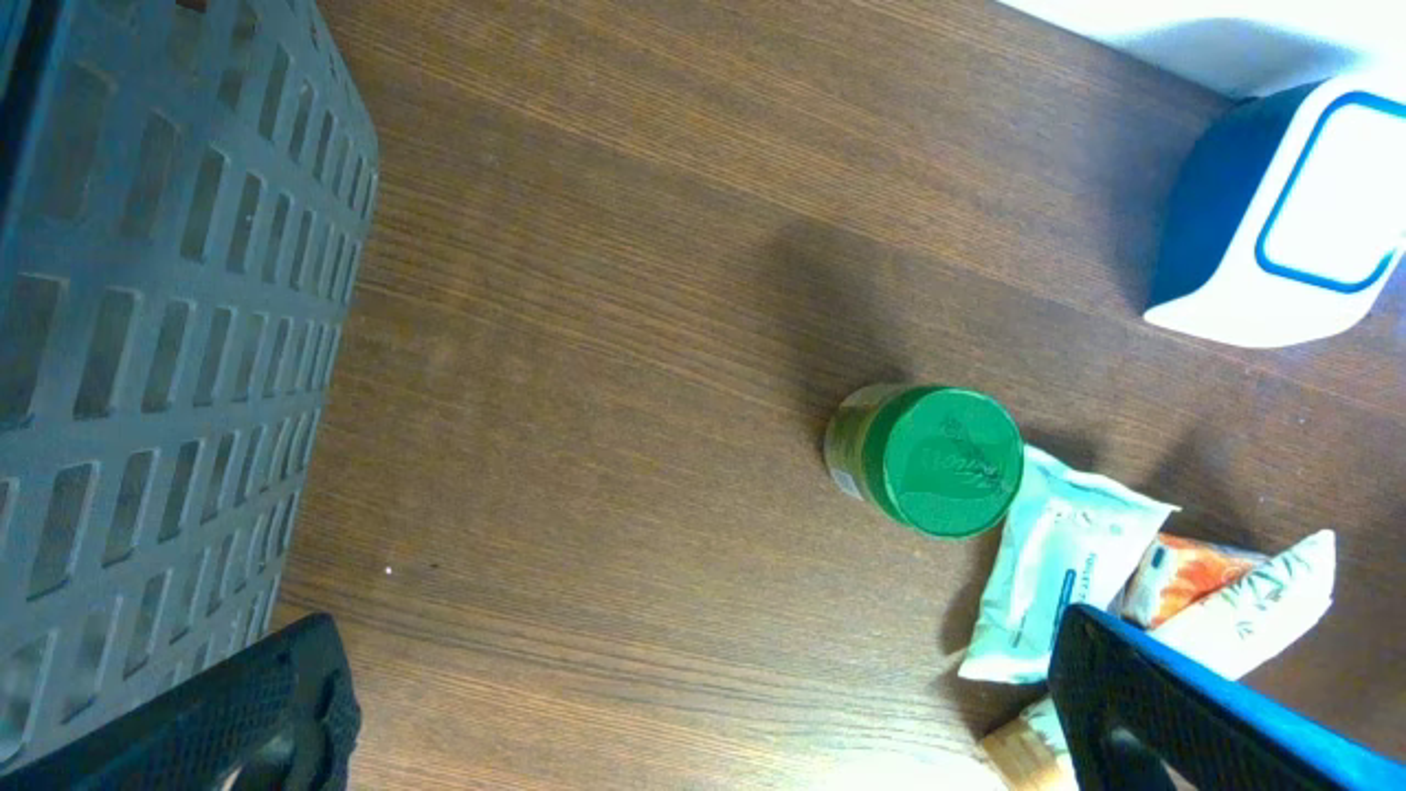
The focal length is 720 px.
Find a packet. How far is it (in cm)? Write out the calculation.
Pixel: (1081, 524)
Edge pixels: (1015, 681), (1100, 477)
Apparent span = √((1100 - 1015)² + (681 - 477)²) = 221 px
Actual span ≈ 12.3 cm
Depth = focal length · actual span / apparent span = 720 · 12.3 / 221 = 40.1 cm
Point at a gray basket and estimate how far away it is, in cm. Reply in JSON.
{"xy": [187, 139], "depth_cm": 15.7}
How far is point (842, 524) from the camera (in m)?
0.390
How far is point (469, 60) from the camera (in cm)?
35.6
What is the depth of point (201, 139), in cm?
16.2
